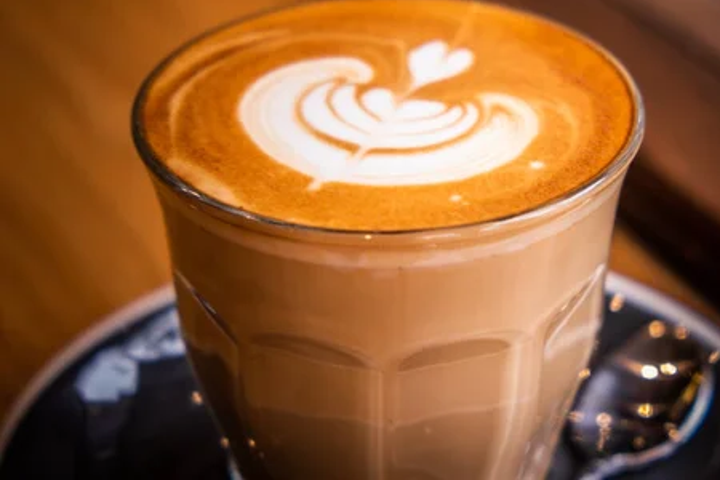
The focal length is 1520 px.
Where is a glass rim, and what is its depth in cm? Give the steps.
Pixel: (381, 232)
Edges: (136, 136), (640, 136)
Span in the image = 640 - 136 = 504 px
True span ≈ 8.4 cm
Depth = focal length * true span / span in the image = 1520 * 8.4 / 504 = 25.3 cm
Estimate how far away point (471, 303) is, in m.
0.258
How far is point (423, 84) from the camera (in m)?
0.293
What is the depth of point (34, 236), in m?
0.354
